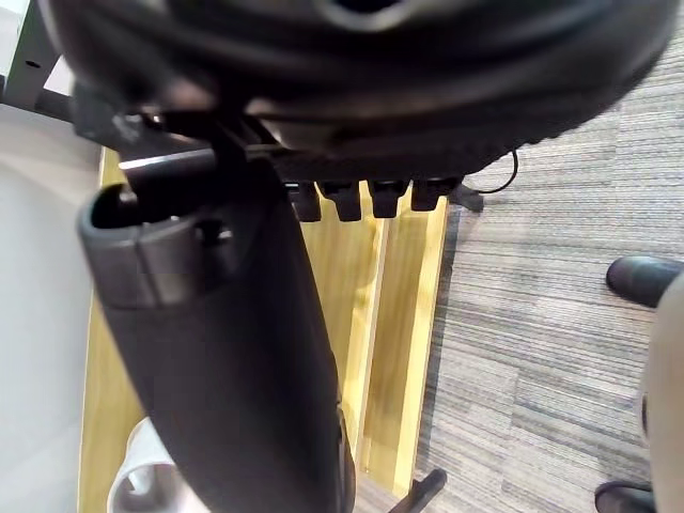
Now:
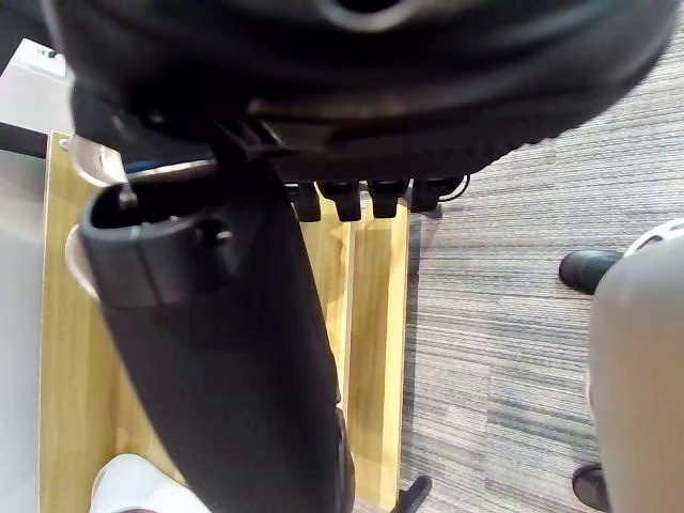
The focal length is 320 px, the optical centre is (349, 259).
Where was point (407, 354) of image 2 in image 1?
[433, 347]
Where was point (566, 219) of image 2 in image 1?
[621, 221]
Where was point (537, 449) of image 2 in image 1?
[561, 458]
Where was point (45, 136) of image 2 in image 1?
hidden
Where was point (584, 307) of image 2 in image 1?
[629, 316]
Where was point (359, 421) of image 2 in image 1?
[379, 409]
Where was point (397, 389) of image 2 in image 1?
[419, 382]
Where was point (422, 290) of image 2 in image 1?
[455, 284]
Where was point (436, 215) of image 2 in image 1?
[475, 207]
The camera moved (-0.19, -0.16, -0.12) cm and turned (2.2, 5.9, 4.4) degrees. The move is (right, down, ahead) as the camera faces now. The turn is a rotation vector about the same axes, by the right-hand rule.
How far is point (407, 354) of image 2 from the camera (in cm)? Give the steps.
In image 1: (433, 347)
Lens distortion: small
Without the rotation = (433, 347) rotated by (-2.2, -5.9, -4.4) degrees = (406, 353)
Disparity in x = 406 - 407 = -1 px, too small to triangulate
Estimated depth ≈ 63.1 cm
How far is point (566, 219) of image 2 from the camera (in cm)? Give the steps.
In image 1: (621, 221)
Lens distortion: small
Without the rotation = (621, 221) rotated by (-2.2, -5.9, -4.4) degrees = (565, 218)
Disparity in x = 565 - 566 = -1 px, too small to triangulate
Estimated depth ≈ 50.0 cm
